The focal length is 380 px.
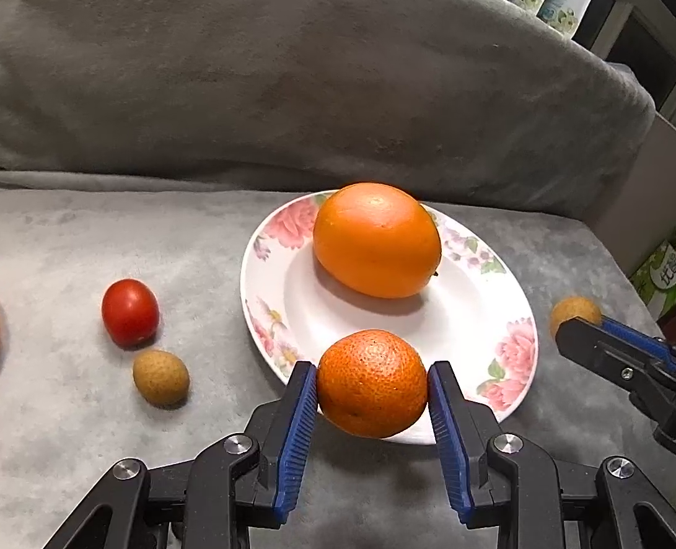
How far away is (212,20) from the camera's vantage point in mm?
183

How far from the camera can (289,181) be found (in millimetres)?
297

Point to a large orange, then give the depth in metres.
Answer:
(377, 240), 0.199 metres

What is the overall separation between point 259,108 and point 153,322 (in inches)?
6.06

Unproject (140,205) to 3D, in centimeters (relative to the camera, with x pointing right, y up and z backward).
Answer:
(-14.2, 4.9, -24.3)

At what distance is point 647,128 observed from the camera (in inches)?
12.40

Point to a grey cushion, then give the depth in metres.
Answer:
(257, 67), 0.214 metres

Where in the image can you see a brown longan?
(161,378)

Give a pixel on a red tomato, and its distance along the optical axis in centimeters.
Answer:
[130,311], 16.7 centimeters

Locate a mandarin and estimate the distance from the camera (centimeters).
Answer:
(373, 383), 10.8 centimeters

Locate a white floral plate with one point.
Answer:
(505, 320)

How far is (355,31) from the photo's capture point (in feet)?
0.695

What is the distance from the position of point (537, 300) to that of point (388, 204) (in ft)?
0.558

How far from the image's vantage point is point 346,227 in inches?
7.94

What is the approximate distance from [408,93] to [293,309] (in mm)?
179

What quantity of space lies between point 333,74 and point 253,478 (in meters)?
0.239

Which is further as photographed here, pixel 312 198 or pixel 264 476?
pixel 312 198

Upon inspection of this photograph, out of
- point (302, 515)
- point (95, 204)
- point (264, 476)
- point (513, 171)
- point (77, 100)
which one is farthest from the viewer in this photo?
point (513, 171)

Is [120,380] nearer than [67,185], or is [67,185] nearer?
[120,380]

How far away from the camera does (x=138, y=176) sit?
10.24 inches

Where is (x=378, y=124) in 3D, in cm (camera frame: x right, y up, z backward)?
(2.9, 11.5, -27.4)

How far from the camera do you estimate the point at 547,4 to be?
37.3 centimetres

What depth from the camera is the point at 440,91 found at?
0.262 metres
